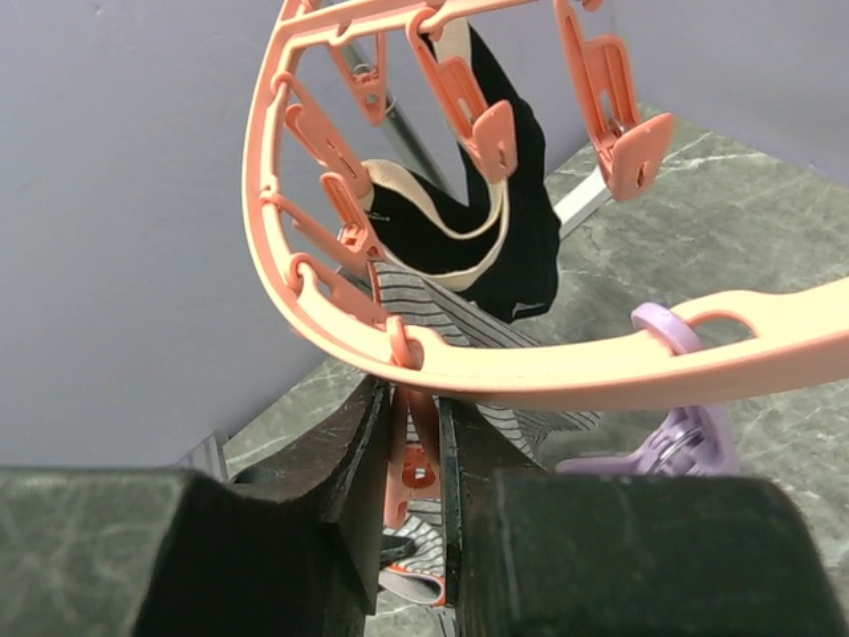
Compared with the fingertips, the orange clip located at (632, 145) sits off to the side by 2.6 in right.
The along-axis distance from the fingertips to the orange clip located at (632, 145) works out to 2.4 in.
